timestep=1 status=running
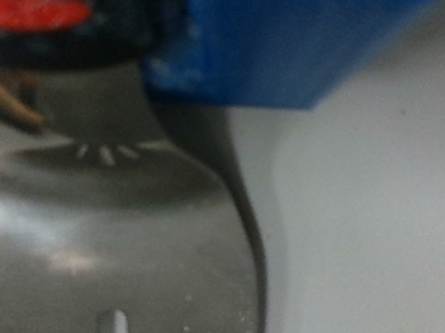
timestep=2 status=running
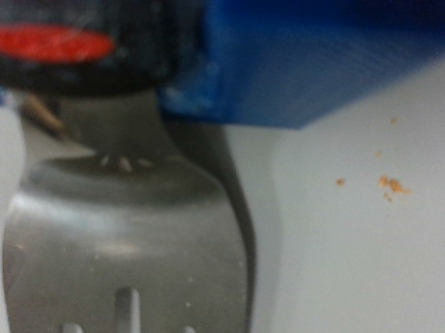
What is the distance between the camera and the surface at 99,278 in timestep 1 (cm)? 8.1 centimetres
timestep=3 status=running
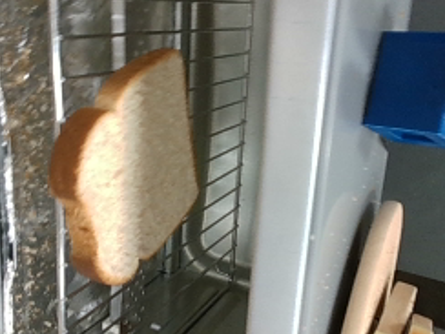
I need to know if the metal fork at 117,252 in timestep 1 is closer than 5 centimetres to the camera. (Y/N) N
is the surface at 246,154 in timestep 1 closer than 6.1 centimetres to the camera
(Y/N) N
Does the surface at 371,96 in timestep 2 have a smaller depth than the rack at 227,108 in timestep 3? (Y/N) Y
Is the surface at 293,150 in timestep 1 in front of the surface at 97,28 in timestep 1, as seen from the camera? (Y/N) N
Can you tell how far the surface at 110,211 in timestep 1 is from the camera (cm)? 7.8 centimetres
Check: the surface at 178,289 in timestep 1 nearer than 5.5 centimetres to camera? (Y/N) N
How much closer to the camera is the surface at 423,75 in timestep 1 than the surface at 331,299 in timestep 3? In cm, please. 22.0 centimetres
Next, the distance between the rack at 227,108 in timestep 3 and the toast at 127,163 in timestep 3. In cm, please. 19.4 centimetres
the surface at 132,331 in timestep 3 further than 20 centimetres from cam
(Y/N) Y
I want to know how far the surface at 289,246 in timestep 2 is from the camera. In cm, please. 8.2 centimetres
